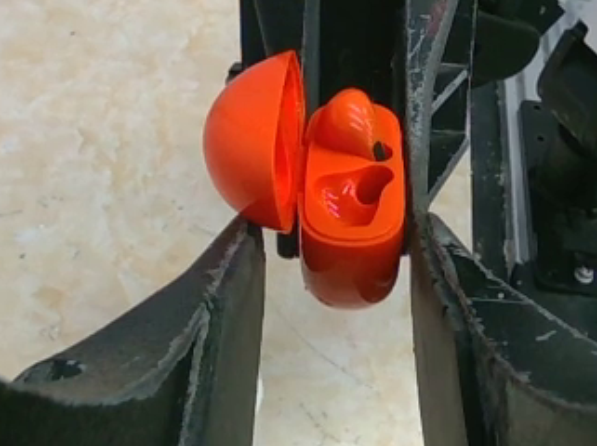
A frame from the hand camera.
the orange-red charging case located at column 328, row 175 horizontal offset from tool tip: left 0.2cm
